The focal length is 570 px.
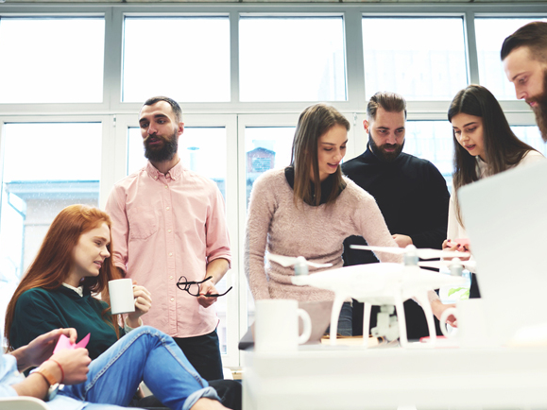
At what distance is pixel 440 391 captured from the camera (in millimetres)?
757

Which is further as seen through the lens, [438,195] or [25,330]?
[438,195]

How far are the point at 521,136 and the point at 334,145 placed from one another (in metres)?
2.74

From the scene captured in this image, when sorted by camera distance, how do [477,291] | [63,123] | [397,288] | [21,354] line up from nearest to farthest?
[397,288] → [21,354] → [477,291] → [63,123]

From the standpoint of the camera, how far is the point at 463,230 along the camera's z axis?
6.42 feet

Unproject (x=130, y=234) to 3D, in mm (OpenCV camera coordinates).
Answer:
(-611, 127, 2422)

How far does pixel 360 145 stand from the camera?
3930 mm

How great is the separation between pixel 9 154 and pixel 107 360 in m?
2.67

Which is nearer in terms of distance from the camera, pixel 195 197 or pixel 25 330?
pixel 25 330

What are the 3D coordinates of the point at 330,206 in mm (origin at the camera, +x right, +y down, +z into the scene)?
(188, 5, 1888)

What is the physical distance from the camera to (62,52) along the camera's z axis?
4.03m

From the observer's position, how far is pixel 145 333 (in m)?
1.67

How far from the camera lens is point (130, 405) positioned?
1779mm

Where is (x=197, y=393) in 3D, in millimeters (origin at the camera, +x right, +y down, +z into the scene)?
(-207, 515, 1549)

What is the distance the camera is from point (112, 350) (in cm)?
166

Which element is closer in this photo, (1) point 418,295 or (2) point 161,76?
(1) point 418,295

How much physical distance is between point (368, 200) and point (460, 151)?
46 cm

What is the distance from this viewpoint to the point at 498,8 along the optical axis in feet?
13.8

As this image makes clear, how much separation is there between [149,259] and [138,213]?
20 centimetres

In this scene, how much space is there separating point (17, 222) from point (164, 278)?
1.90 m

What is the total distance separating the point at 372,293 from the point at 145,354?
889 mm

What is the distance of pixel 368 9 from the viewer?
163 inches

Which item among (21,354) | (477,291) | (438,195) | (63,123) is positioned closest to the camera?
(21,354)
